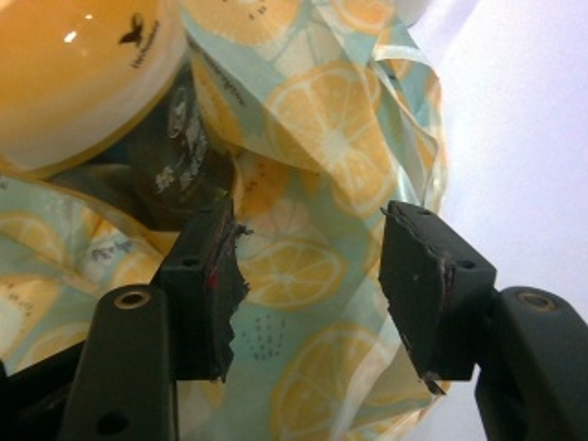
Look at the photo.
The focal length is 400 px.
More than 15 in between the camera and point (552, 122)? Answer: Nope.
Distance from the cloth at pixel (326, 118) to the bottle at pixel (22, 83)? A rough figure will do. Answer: Approx. 4 in.
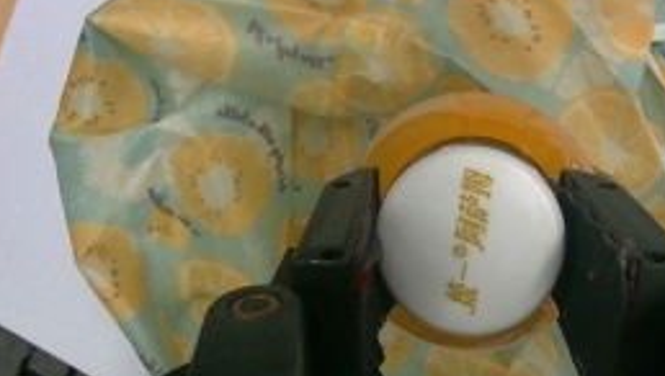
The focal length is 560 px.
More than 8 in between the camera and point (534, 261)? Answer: Nope.
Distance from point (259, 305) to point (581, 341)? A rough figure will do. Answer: Approx. 2 in.
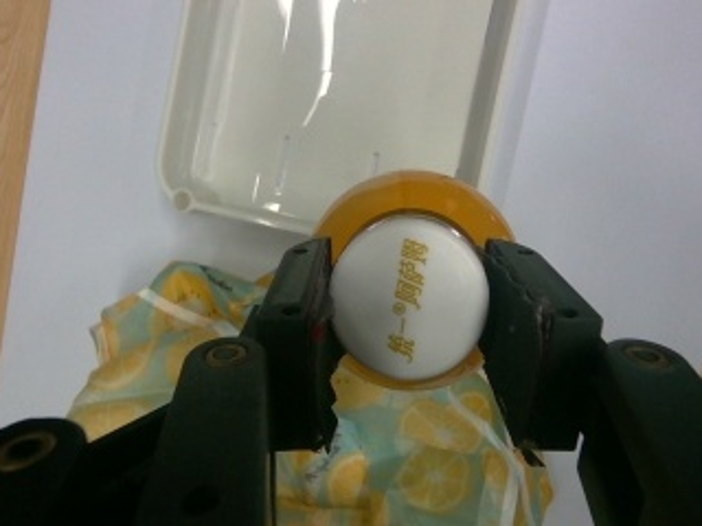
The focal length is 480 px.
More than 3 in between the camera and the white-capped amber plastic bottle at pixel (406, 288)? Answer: Yep.
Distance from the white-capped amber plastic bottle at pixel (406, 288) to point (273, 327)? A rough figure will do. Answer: Approx. 1 in.
